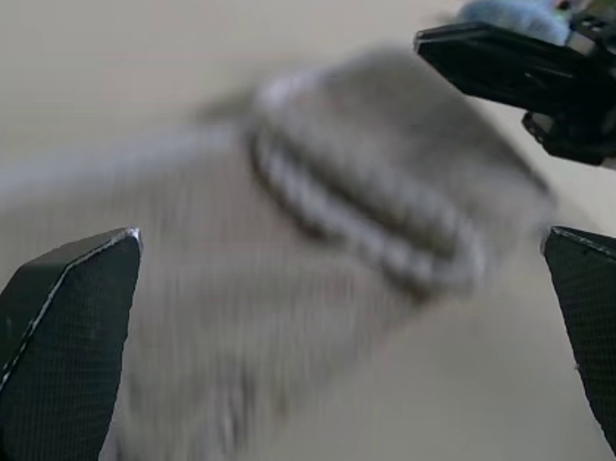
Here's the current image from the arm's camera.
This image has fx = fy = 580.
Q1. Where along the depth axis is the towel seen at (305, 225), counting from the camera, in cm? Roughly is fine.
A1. 21 centimetres

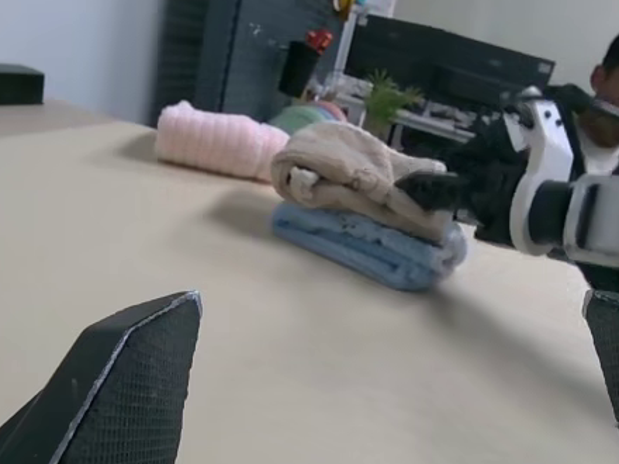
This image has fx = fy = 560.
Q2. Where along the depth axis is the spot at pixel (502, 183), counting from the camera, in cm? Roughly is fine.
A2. 36 centimetres

